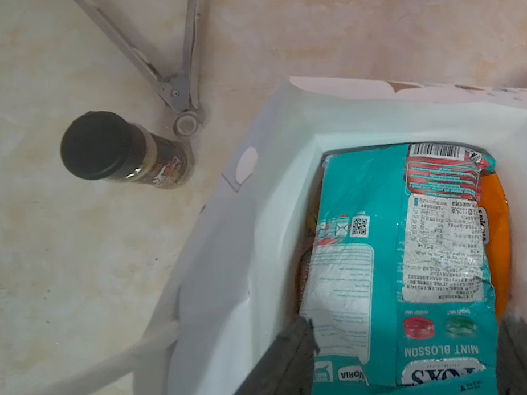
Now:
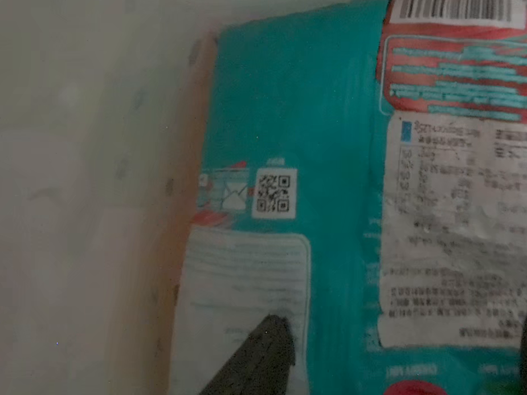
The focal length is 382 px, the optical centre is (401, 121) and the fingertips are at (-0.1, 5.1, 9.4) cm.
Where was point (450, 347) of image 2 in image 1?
[434, 303]
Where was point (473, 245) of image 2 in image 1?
[444, 254]
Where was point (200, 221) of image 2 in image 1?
[324, 242]
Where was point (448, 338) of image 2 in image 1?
[433, 299]
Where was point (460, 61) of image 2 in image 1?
[438, 173]
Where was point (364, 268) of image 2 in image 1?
[396, 264]
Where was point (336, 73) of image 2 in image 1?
[390, 180]
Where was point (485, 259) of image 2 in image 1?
[449, 260]
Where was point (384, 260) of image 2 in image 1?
[405, 261]
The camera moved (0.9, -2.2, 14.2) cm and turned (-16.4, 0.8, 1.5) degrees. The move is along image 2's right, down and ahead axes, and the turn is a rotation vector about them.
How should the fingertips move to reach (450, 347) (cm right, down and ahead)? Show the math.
In image 1: (434, 303)
Lens distortion: small
With the camera's turn undone = (434, 303) rotated by (16.4, -0.8, -1.5) degrees = (429, 181)
Shift in y = 181 - 347 = -166 px
Pixels from centre = 181 - 121 = 60 px
Depth = (focal length * move down - pixels from centre * move ahead) / shift = (382 * (-2.2) - 60 * 14.2) / (-166) = (-840.4 - 852) / (-166) = -1692.4 / (-166) = 10.2 cm
Right of the camera ≈ 1.3 cm
Down from the camera ≈ 5.7 cm
From the fingertips = (right, down, depth) - fingertips = (1.3, 5.7, 10.2) - (-0.1, 5.1, 9.4) = (1.4, 0.6, 0.8) cm
Would the fingertips close on that exact spot? yes
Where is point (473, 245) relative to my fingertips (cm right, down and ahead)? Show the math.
In image 1: (444, 254)
Lens distortion: small, but non-square pixels can throw off triangulation
Depth by eye ≈ 9.6 cm
Right of the camera ≈ 1.8 cm
Down from the camera ≈ 2.9 cm
From the fingertips = (right, down, depth) - fingertips = (1.8, 2.9, 9.6) - (-0.1, 5.1, 9.4) = (1.9, -2.2, 0.2) cm
Would the fingertips close on that exact spot? no
